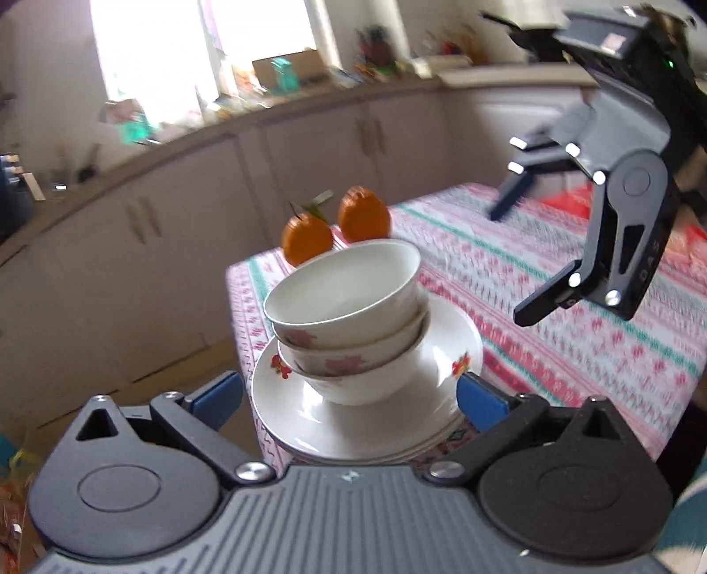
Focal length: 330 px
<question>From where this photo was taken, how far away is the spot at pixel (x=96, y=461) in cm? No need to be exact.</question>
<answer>5 centimetres</answer>
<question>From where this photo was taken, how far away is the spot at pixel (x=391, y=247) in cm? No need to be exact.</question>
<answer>23 centimetres</answer>
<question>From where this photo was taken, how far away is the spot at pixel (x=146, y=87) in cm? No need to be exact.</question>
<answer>109 centimetres</answer>
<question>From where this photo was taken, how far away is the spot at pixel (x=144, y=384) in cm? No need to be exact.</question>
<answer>110 centimetres</answer>
